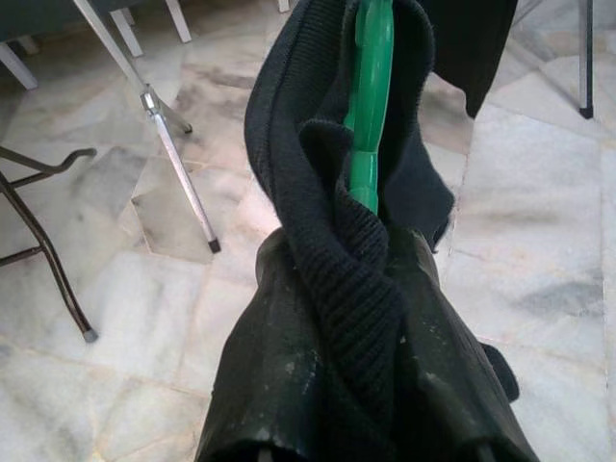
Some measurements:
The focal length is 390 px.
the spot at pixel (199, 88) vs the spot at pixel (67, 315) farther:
The spot at pixel (199, 88)
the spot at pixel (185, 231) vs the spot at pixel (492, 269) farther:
The spot at pixel (185, 231)
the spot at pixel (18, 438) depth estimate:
77cm
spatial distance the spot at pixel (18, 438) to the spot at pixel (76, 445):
13cm
